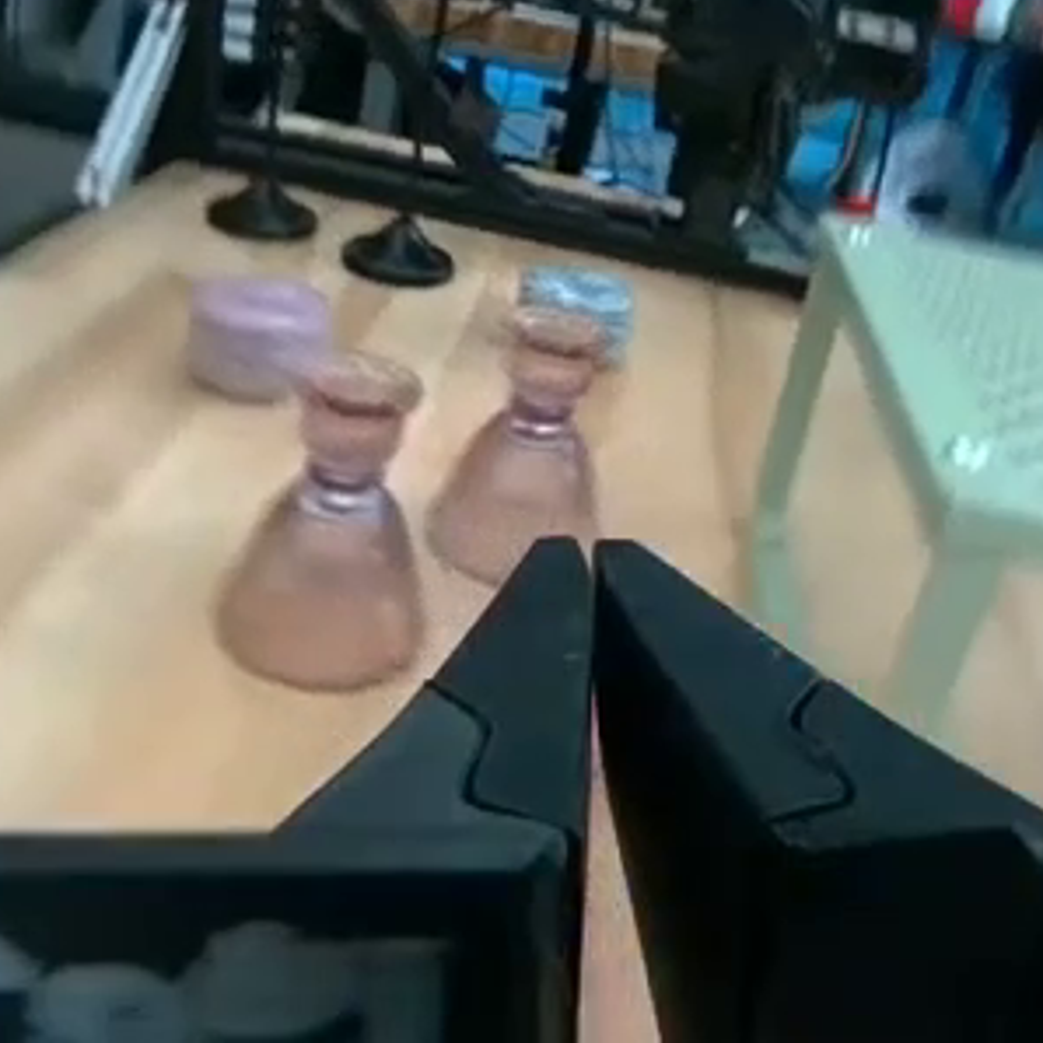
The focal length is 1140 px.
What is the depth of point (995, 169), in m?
3.953
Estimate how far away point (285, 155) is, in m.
0.797
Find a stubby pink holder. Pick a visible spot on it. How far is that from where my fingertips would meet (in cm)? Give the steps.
Where the fingertips would meet: at (615, 602), depth: about 10.9 cm
Stubby pink holder: at (253, 313), depth: about 48.9 cm
Ahead = object depth - fingertip depth = 48.9 - 10.9 = 38.0 cm
Right of the fingertips: about -11.8 cm
Down from the fingertips: about -5.9 cm
Total distance = sqrt(ahead^2 + right^2 + down^2) = sqrt(38.0^2 + (-11.8)^2 + (-5.9)^2) = 40.2 cm
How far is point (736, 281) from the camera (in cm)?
77.0
